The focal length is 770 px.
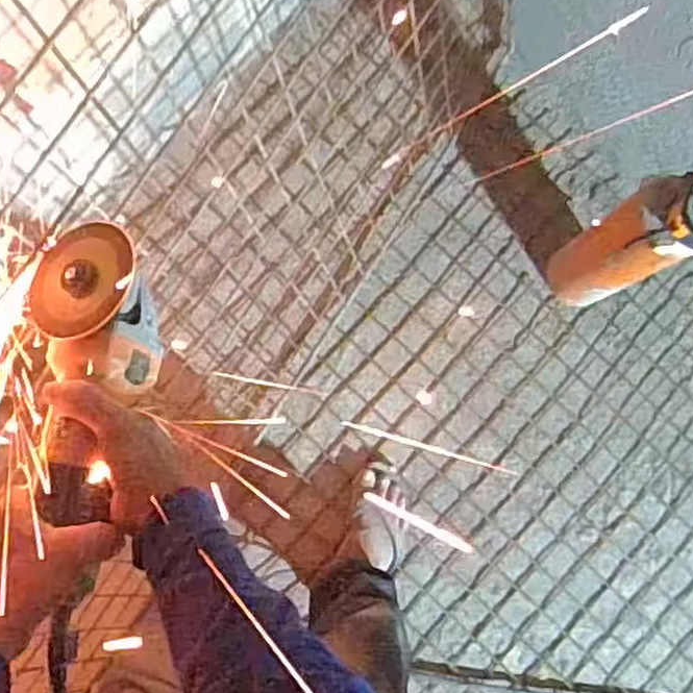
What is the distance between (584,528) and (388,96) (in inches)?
31.20

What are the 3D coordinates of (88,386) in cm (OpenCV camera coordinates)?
(-18.5, 2.8, 54.5)

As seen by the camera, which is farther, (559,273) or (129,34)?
(559,273)

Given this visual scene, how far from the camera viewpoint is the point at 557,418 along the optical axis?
1.30 metres

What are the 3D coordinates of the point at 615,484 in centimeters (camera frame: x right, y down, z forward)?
(45.9, 23.5, 130.1)

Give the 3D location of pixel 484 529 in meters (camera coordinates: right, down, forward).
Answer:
(0.233, 0.311, 1.287)

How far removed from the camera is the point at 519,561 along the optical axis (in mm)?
1277

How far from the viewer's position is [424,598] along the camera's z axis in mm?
1259

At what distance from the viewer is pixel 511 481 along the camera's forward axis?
1.29 metres

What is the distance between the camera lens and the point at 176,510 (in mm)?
528

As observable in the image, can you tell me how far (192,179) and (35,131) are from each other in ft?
1.12

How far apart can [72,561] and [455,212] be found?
97.4 cm

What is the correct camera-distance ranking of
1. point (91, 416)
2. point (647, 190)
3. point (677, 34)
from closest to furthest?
point (91, 416) → point (647, 190) → point (677, 34)

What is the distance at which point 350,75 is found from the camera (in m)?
1.30

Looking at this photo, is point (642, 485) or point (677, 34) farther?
point (642, 485)

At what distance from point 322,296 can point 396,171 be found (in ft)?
0.78

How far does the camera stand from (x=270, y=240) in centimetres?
129.3

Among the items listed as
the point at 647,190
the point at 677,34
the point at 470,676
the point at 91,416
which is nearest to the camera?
the point at 91,416

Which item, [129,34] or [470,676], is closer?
[129,34]

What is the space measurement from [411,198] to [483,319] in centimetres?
23.8

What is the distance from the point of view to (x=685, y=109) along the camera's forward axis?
3.832ft

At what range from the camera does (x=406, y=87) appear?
4.121 feet

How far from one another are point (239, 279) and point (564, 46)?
0.64 metres
